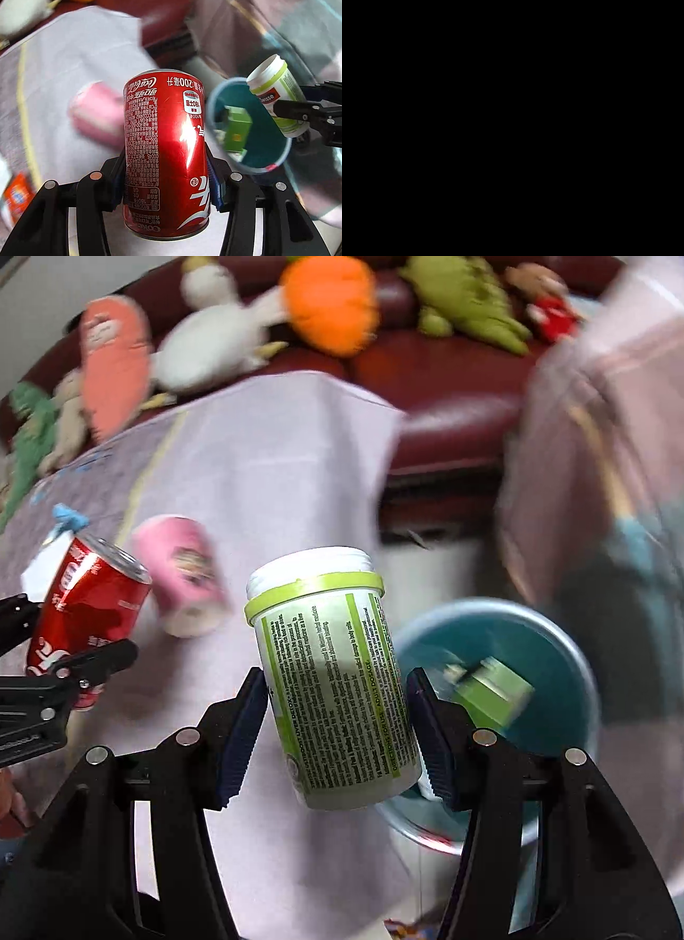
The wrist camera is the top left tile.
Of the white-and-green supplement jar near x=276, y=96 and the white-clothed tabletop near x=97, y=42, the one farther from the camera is the white-clothed tabletop.
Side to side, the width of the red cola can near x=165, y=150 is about 46mm.
